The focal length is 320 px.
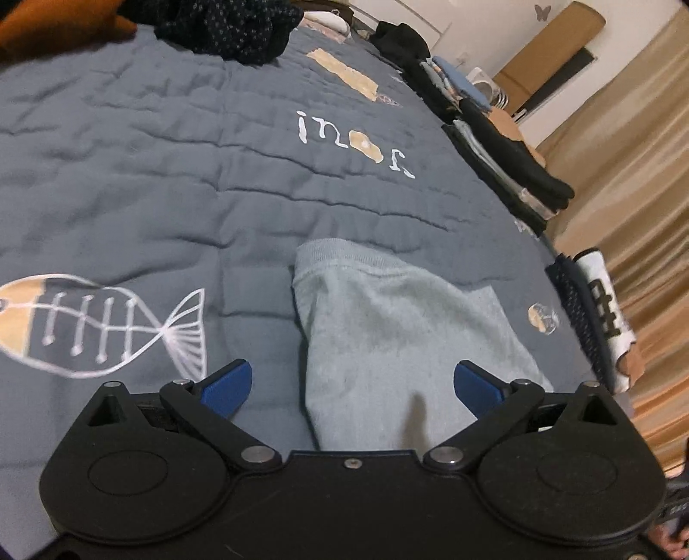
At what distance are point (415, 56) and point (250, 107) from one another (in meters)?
1.161

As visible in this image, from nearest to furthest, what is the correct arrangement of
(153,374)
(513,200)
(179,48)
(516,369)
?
(153,374)
(516,369)
(179,48)
(513,200)

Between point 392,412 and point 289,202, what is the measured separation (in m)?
0.172

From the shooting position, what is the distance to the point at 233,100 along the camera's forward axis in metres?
0.283

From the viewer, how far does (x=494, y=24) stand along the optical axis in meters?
1.333

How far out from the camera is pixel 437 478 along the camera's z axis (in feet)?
0.171

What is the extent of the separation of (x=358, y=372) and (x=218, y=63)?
1.312ft

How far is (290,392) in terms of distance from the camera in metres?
0.161

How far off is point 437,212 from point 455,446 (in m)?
0.395

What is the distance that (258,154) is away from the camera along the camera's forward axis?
0.836 feet

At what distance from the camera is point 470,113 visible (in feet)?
2.510

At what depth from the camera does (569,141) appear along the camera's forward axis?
1.334 metres

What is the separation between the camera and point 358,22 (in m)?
1.177

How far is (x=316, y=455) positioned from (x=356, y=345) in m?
0.113

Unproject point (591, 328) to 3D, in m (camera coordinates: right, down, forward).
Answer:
(0.491, 0.089, 0.528)

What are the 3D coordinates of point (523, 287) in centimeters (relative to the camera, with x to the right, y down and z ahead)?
(27.1, 0.5, 46.6)

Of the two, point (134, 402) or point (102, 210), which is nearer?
point (134, 402)

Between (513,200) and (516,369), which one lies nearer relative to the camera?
(516,369)

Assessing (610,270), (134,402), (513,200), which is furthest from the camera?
(610,270)

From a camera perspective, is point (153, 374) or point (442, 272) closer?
point (153, 374)

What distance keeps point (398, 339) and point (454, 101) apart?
3.228 feet

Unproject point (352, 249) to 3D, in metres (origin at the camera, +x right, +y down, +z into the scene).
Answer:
(-0.001, -0.021, 0.192)

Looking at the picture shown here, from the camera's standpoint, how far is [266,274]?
0.637 ft
